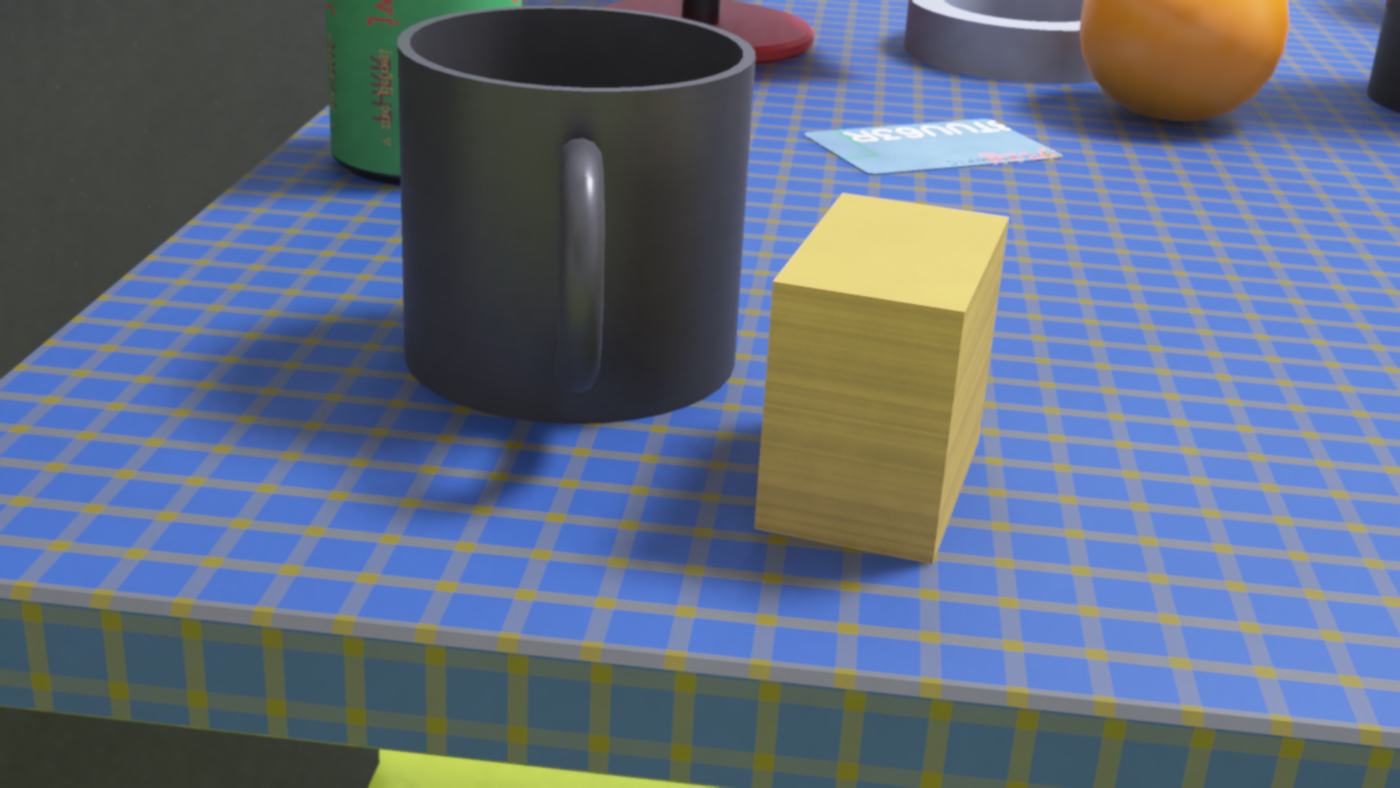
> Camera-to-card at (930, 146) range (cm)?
65.2 centimeters.
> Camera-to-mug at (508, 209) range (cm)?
39.6 centimeters.
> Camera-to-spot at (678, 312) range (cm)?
41.6 centimeters.
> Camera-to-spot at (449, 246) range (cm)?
40.8 centimeters.
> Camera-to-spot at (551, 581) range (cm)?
35.0 centimeters.
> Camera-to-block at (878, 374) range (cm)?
35.1 centimeters.
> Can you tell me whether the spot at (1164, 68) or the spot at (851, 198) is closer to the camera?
The spot at (851, 198).
